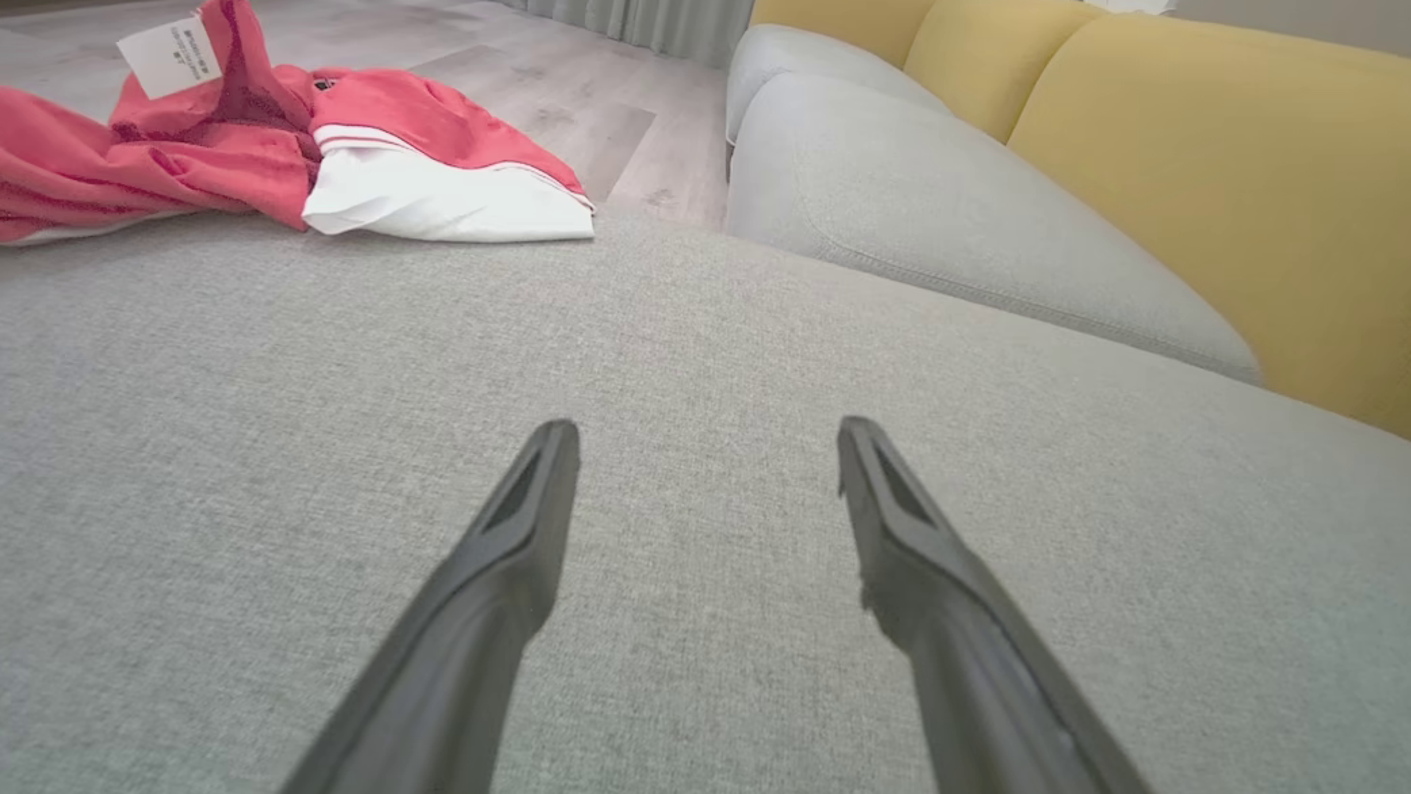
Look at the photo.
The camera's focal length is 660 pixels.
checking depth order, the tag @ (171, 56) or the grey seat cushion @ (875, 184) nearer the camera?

The closer one is the tag.

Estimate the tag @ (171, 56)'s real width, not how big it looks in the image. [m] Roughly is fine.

Close to 0.03 meters.

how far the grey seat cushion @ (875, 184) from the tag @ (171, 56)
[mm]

Looks like 640 millimeters.

